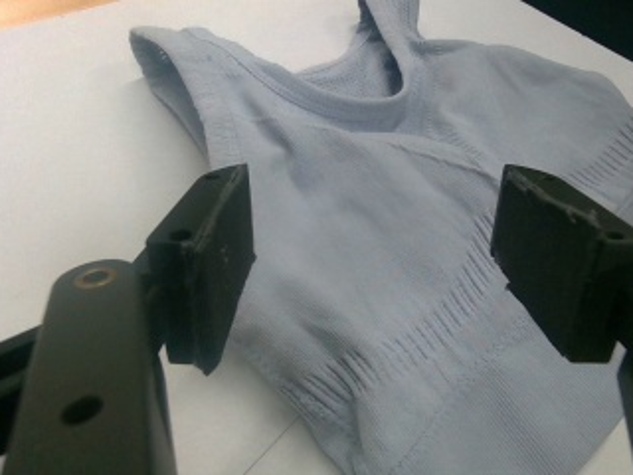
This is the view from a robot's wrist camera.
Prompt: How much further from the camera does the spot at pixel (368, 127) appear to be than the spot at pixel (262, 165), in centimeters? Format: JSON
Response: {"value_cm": 5}

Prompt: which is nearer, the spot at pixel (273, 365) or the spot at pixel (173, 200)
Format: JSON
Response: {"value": "spot at pixel (273, 365)"}

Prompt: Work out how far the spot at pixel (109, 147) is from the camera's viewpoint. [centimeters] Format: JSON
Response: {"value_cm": 24}

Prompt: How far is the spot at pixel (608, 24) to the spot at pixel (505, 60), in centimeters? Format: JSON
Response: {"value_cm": 29}

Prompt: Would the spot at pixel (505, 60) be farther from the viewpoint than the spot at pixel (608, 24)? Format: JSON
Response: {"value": false}

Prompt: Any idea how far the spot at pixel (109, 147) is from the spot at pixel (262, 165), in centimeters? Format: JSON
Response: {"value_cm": 9}

